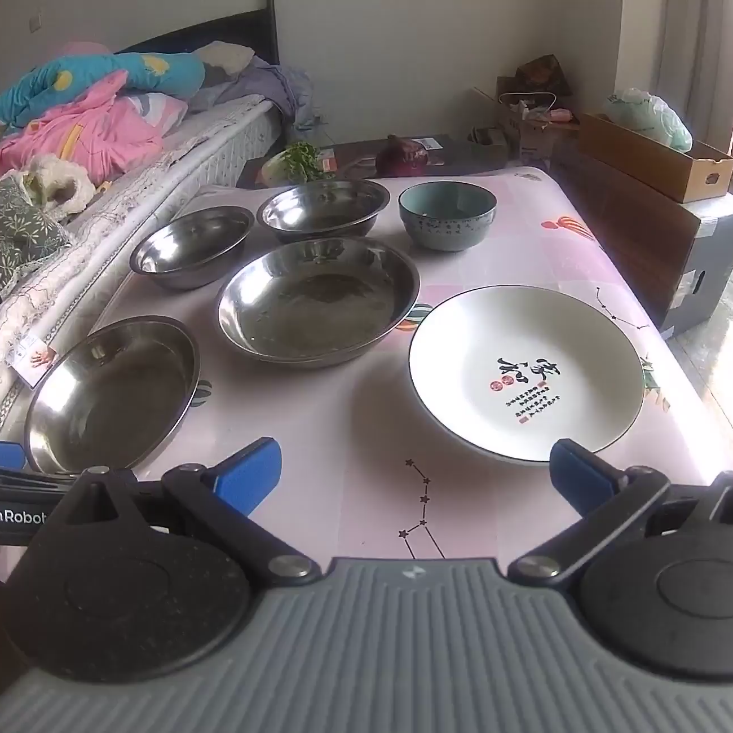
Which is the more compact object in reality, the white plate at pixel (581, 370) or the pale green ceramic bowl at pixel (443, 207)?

The pale green ceramic bowl.

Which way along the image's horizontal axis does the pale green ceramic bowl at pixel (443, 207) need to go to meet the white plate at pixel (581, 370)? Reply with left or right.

Right.

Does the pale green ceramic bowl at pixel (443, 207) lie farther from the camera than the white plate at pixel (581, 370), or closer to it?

Farther.

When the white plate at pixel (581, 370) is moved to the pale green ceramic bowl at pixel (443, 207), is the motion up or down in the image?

Up.

